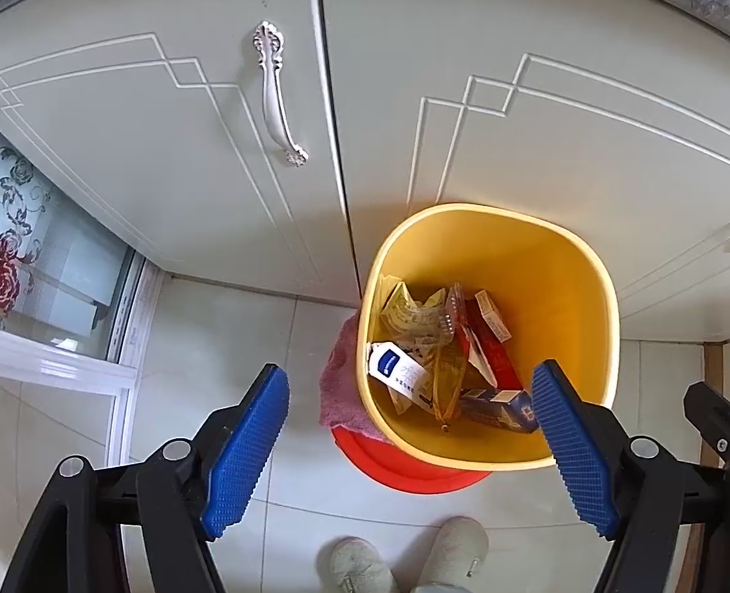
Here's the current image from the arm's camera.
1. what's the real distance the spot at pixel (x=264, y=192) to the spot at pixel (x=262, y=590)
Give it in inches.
31.0
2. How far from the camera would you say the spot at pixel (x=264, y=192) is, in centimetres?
36.5
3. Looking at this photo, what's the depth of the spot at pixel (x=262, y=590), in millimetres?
655
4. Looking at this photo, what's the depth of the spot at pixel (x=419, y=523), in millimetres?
683
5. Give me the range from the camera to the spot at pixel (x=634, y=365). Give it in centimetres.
72.7
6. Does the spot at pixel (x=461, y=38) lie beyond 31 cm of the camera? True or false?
False
